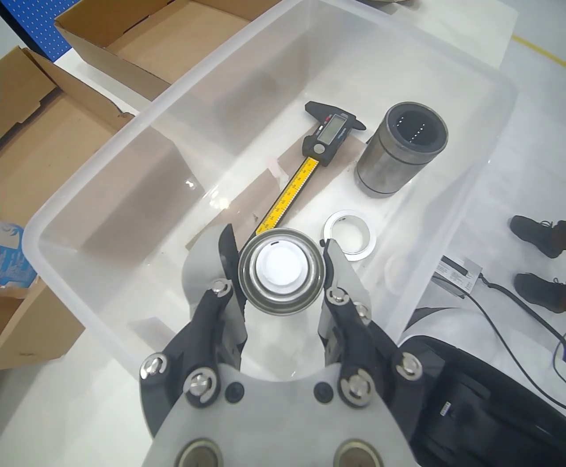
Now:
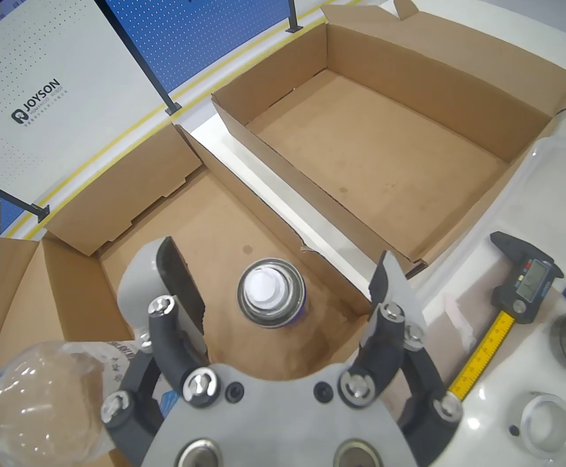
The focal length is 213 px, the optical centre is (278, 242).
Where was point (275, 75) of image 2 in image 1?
[126, 0]
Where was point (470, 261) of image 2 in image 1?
[289, 129]
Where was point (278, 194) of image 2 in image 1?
[131, 103]
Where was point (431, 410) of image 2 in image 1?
on the gripper
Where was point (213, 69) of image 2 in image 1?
hidden
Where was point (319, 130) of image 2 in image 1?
[172, 46]
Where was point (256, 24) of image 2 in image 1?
out of view
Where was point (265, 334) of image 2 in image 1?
hidden
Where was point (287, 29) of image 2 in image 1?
out of view
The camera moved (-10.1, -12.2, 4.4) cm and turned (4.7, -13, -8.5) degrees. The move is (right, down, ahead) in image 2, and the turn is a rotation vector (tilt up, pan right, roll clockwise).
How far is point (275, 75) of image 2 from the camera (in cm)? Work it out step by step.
In image 1: (126, 0)
Lens distortion: too large to triangulate
Estimated depth ≈ 30.9 cm
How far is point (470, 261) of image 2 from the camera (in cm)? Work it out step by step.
In image 1: (289, 129)
Lens distortion: too large to triangulate
Estimated depth ≈ 19.7 cm
